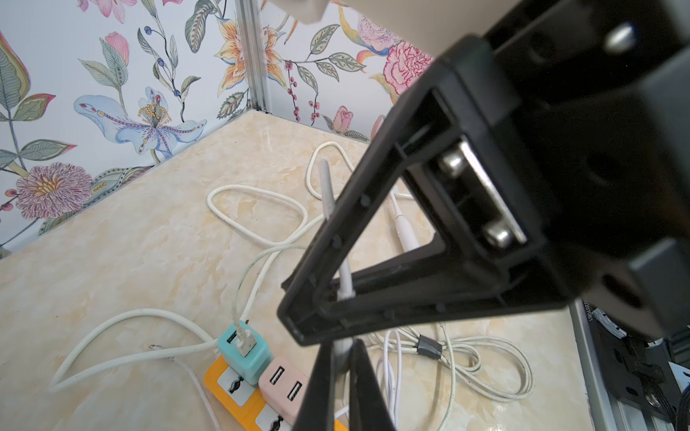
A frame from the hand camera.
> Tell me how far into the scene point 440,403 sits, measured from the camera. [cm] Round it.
The camera sees point 440,403 at a depth of 27 cm.
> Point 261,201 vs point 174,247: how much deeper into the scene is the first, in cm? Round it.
Depth-wise, point 261,201 exceeds point 174,247 by 8 cm.
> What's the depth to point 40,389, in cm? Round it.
The scene depth at point 40,389 is 25 cm.
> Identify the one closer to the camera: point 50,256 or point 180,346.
Between point 50,256 and point 180,346, the one that comes first in depth is point 180,346.
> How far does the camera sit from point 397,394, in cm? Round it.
In this image, the depth of point 397,394 is roughly 27 cm.
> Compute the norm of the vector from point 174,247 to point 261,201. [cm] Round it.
The distance separating point 174,247 and point 261,201 is roughly 14 cm.
